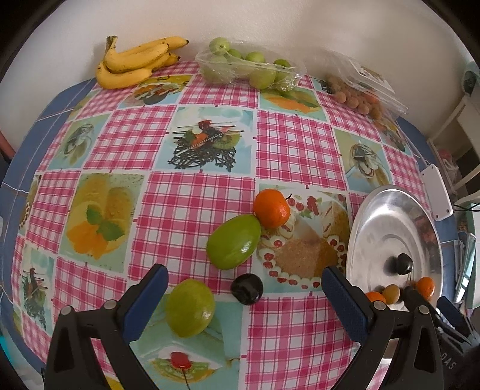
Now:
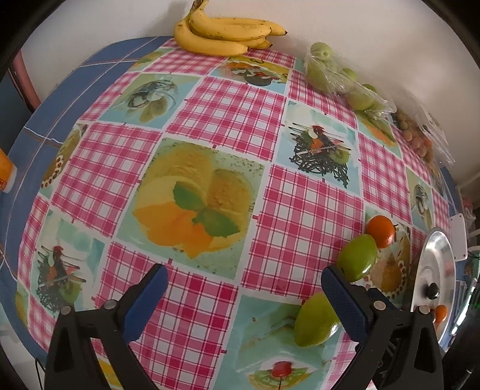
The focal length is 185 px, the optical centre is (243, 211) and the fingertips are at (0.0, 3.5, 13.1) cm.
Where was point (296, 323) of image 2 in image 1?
[169, 313]
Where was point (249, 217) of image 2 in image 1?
[130, 221]
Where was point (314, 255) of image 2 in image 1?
[189, 245]
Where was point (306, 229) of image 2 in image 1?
[179, 222]
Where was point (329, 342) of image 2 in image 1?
[228, 337]
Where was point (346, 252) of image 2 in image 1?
[210, 238]
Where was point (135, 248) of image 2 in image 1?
[69, 258]
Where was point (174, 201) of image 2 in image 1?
[86, 220]
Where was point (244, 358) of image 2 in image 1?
[142, 344]
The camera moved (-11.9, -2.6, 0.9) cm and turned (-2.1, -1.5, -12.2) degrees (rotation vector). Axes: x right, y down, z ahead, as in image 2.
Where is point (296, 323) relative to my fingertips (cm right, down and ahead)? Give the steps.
Same point in image 1: (169, 313)
Lens distortion: too large to triangulate
Depth by eye ≈ 12.5 cm
Right of the camera ≈ 4.3 cm
Down from the camera ≈ 9.1 cm
Offset = (right, down, depth) − fingertips = (4.3, 9.1, 12.5) − (0.0, 3.5, 13.1) = (4.3, 5.6, -0.6) cm
Would closing now pinch that exact spot? no
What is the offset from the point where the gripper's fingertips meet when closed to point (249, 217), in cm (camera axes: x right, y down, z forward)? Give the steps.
Same point in image 1: (130, 221)
Lens distortion: too large to triangulate
Depth by eye ≈ 16.3 cm
Right of the camera = (x − centre x) × depth ÷ focal length = (249 − 243) × 16.3 ÷ 185 = 0.5 cm
Down from the camera = (y − centre y) × depth ÷ focal length = (217 − 211) × 16.3 ÷ 185 = 0.5 cm
Offset = (right, down, depth) − fingertips = (0.5, 0.5, 16.3) − (0.0, 3.5, 13.1) = (0.5, -3.0, 3.2) cm
Would closing now pinch that exact spot? no
